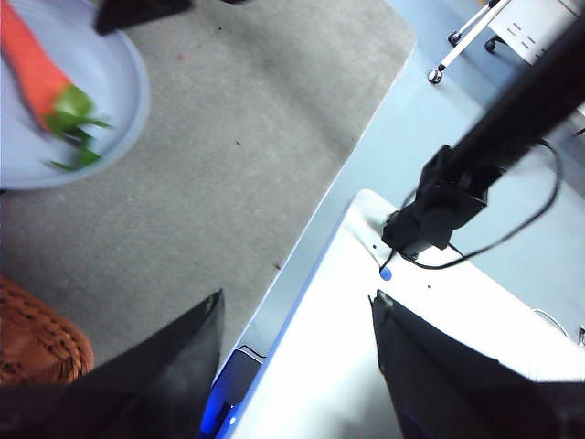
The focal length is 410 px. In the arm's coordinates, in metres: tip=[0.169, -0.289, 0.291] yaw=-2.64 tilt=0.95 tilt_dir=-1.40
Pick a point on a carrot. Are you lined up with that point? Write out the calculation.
Carrot: pixel (59, 107)
Going straight down, the gripper lands at: (163, 402)
Offset right in the picture ≈ -0.137 m
Offset up in the picture ≈ 0.238 m
Picture right, in the arm's axes = (cos(yaw), sin(yaw)) = (cos(-2.64), sin(-2.64)) = (-0.877, -0.481)
Picture up, in the arm's axes = (-sin(yaw), cos(yaw)) = (0.481, -0.877)
Move = offset right × picture right + offset up × picture up = -0.137 × (-0.877, -0.481) + 0.238 × (0.481, -0.877) = (0.235, -0.143) m
New position = tip + move = (0.169, -0.289) + (0.235, -0.143) = (0.404, -0.432) m
Length of the move = √(0.235² + (-0.143)²) = 0.275 m
Lined up (within 0.02 m)? 0.275 ≥ 0.02, so no
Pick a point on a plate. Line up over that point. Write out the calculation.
Plate: pixel (104, 66)
Going straight down, the gripper lands at: (163, 402)
Offset right in the picture ≈ -0.117 m
Offset up in the picture ≈ 0.325 m
Picture right, in the arm's axes = (cos(yaw), sin(yaw)) = (cos(-2.64), sin(-2.64)) = (-0.877, -0.481)
Picture up, in the arm's axes = (-sin(yaw), cos(yaw)) = (0.481, -0.877)
Move = offset right × picture right + offset up × picture up = -0.117 × (-0.877, -0.481) + 0.325 × (0.481, -0.877) = (0.259, -0.229) m
New position = tip + move = (0.169, -0.289) + (0.259, -0.229) = (0.428, -0.518) m
Length of the move = √(0.259² + (-0.229)²) = 0.346 m
Lined up before moving (within 0.02 m)? 0.346 ≥ 0.02, so no
